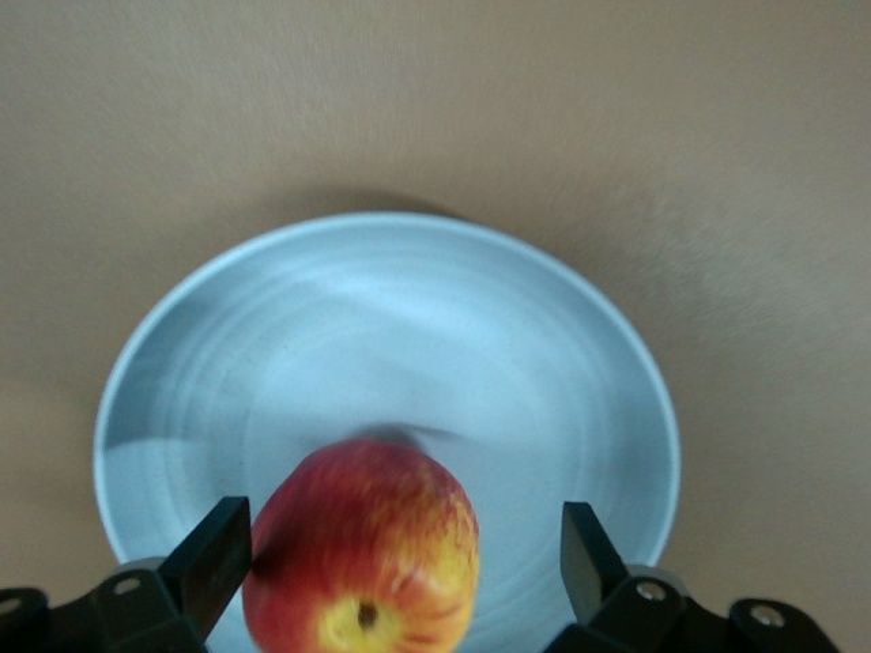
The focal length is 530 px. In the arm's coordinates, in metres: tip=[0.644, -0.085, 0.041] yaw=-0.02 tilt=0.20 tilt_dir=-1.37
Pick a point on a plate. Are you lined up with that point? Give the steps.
Plate: at (430, 327)
Going straight down, the gripper lands at: (406, 531)
Error right in the picture ≈ 0.010 m
Error up in the picture ≈ 0.057 m
Picture right, in the arm's axes = (cos(yaw), sin(yaw)) = (cos(-0.02), sin(-0.02)) = (1.000, -0.020)
Picture up, in the arm's axes = (-sin(yaw), cos(yaw)) = (0.020, 1.000)
Move = error right * picture right + error up * picture up = 0.010 * (1.000, -0.020) + 0.057 * (0.020, 1.000) = (0.011, 0.057) m
New position = tip + move = (0.644, -0.085) + (0.011, 0.057) = (0.655, -0.028) m
Length of the move = sqrt(0.011^2 + 0.057^2) = 0.058 m
Lined up (within 0.02 m)? 0.058 >= 0.02, so no
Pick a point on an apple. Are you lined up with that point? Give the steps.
Apple: at (368, 563)
Going straight down, the gripper lands at: (406, 531)
Error right in the picture ≈ -0.008 m
Error up in the picture ≈ 0.016 m (measured parallel to the ground, though from here the point appears below the landing spot)
Picture right, in the arm's axes = (cos(yaw), sin(yaw)) = (cos(-0.02), sin(-0.02)) = (1.000, -0.020)
Picture up, in the arm's axes = (-sin(yaw), cos(yaw)) = (0.020, 1.000)
Move = error right * picture right + error up * picture up = -0.008 * (1.000, -0.020) + 0.016 * (0.020, 1.000) = (-0.008, 0.016) m
New position = tip + move = (0.644, -0.085) + (-0.008, 0.016) = (0.636, -0.069) m
Length of the move = sqrt((-0.008)^2 + 0.016^2) = 0.018 m
Lined up (within 0.02 m)? 0.018 < 0.02, so yes
